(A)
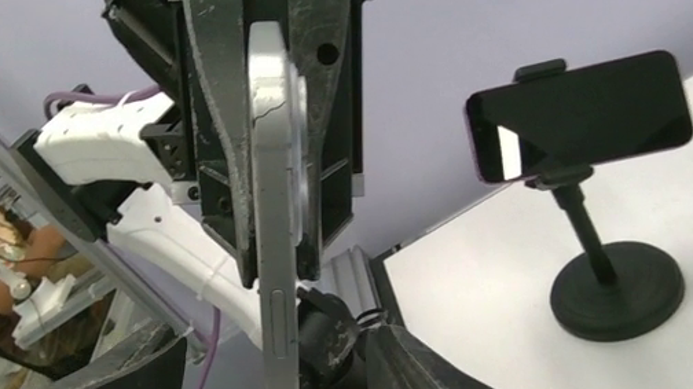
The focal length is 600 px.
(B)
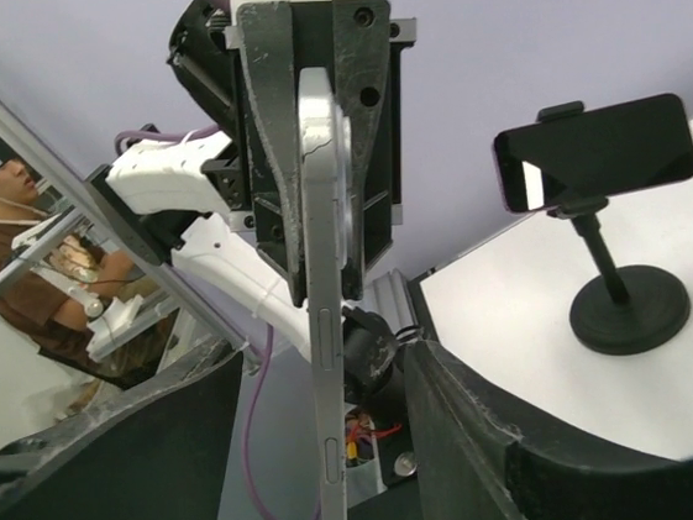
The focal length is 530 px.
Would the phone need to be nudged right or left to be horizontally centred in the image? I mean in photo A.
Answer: left
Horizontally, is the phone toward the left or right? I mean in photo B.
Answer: right
